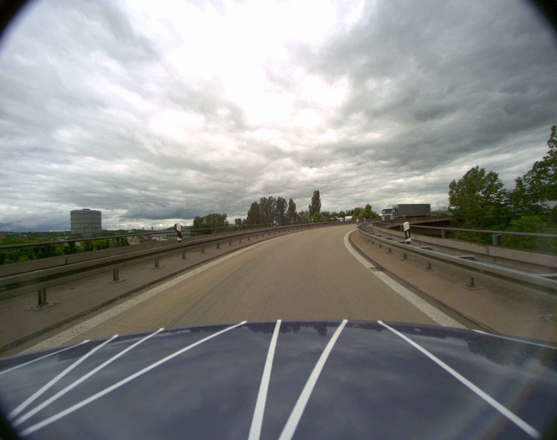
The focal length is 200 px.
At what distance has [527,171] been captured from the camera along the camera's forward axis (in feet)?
139

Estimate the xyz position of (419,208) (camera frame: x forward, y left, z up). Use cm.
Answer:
(4774, -3423, 329)

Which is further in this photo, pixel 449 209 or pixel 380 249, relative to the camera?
pixel 449 209

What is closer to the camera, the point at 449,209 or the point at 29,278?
the point at 29,278

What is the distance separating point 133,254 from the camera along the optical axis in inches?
245

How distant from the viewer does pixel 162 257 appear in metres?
5.88

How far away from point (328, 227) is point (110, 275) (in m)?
27.8

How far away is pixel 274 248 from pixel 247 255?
227 centimetres

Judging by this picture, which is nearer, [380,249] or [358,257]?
[358,257]

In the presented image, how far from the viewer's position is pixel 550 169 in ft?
124

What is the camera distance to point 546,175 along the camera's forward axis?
36.7 m

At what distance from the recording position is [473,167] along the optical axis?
45.9 metres

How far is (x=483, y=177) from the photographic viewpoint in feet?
149

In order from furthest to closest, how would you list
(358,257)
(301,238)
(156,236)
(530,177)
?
(530,177) > (301,238) > (358,257) > (156,236)

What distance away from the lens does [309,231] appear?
22645 mm

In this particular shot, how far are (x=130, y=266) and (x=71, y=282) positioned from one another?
119cm

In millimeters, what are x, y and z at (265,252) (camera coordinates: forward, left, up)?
(9768, 698, -1517)

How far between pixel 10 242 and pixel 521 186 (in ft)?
327

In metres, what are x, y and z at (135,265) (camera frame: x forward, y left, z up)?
(4.89, 3.60, -1.08)

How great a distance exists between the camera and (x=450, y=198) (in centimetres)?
4779

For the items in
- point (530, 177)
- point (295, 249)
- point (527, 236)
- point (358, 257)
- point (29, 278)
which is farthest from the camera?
point (530, 177)

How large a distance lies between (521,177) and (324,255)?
62.8 meters

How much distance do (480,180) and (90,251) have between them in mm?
87083
